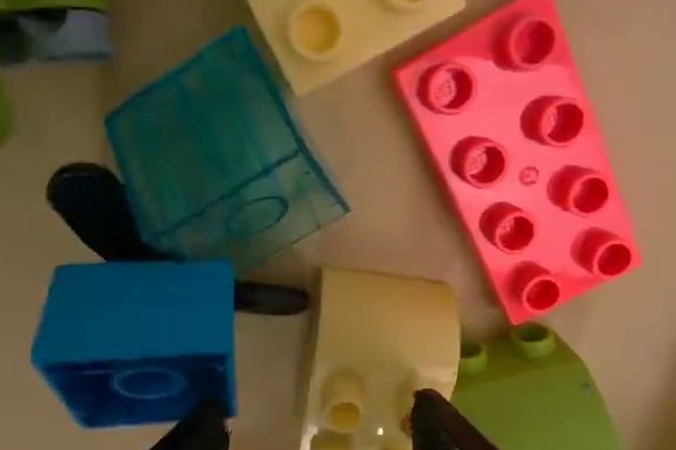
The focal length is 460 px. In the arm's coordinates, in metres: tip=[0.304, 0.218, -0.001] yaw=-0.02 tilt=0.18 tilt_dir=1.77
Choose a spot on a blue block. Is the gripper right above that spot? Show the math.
Blue block: pixel (136, 338)
Spot straight below the gripper: (320, 418)
Error right in the image ≈ -0.031 m
Error up in the image ≈ 0.022 m
Image right, in the arm's axes = (cos(yaw), sin(yaw)) = (cos(-0.02), sin(-0.02)) = (1.000, -0.020)
Image up, in the arm's axes = (-sin(yaw), cos(yaw)) = (0.020, 1.000)
Move = error right × image right + error up × image up = -0.031 × (1.000, -0.020) + 0.022 × (0.020, 1.000) = (-0.031, 0.023) m
New position = tip + move = (0.304, 0.218) + (-0.031, 0.023) = (0.273, 0.241) m
Distance to move = √((-0.031)² + 0.023²) = 0.039 m
Lined up (within 0.02 m)? 0.039 ≥ 0.02, so no
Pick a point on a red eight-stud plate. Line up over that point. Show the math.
Red eight-stud plate: pixel (525, 156)
Spot straight below the gripper: (320, 418)
Error right in the image ≈ 0.041 m
Error up in the image ≈ 0.052 m
Image right, in the arm's axes = (cos(yaw), sin(yaw)) = (cos(-0.02), sin(-0.02)) = (1.000, -0.020)
Image up, in the arm's axes = (-sin(yaw), cos(yaw)) = (0.020, 1.000)
Move = error right × image right + error up × image up = 0.041 × (1.000, -0.020) + 0.052 × (0.020, 1.000) = (0.042, 0.051) m
New position = tip + move = (0.304, 0.218) + (0.042, 0.051) = (0.346, 0.269) m
Distance to move = √(0.042² + 0.051²) = 0.066 m
Lined up before moving (within 0.02 m)? 0.066 ≥ 0.02, so no
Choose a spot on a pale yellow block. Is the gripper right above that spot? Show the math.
Pale yellow block: pixel (389, 331)
Spot straight below the gripper: (320, 418)
Error right in the image ≈ 0.015 m
Error up in the image ≈ 0.016 m
Image right, in the arm's axes = (cos(yaw), sin(yaw)) = (cos(-0.02), sin(-0.02)) = (1.000, -0.020)
Image up, in the arm's axes = (-sin(yaw), cos(yaw)) = (0.020, 1.000)
Move = error right × image right + error up × image up = 0.015 × (1.000, -0.020) + 0.016 × (0.020, 1.000) = (0.015, 0.016) m
New position = tip + move = (0.304, 0.218) + (0.015, 0.016) = (0.319, 0.234) m
Distance to move = √(0.015² + 0.016²) = 0.022 m
Lined up (within 0.02 m)? 0.022 ≥ 0.02, so no
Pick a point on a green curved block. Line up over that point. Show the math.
Green curved block: pixel (553, 418)
Spot straight below the gripper: (320, 418)
Error right in the image ≈ 0.051 m
Error up in the image ≈ -0.003 m
Image right, in the arm's axes = (cos(yaw), sin(yaw)) = (cos(-0.02), sin(-0.02)) = (1.000, -0.020)
Image up, in the arm's axes = (-sin(yaw), cos(yaw)) = (0.020, 1.000)
Move = error right × image right + error up × image up = 0.051 × (1.000, -0.020) + (-0.003) × (0.020, 1.000) = (0.051, -0.004) m
New position = tip + move = (0.304, 0.218) + (0.051, -0.004) = (0.355, 0.214) m
Distance to move = √(0.051² + (-0.004)²) = 0.051 m
Lined up before moving (within 0.02 m)? 0.051 ≥ 0.02, so no
